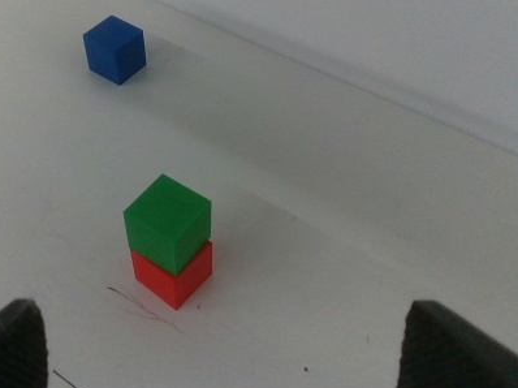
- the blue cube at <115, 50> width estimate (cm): 7.7
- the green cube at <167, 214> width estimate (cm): 6.5
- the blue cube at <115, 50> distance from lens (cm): 65.9
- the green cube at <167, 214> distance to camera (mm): 449
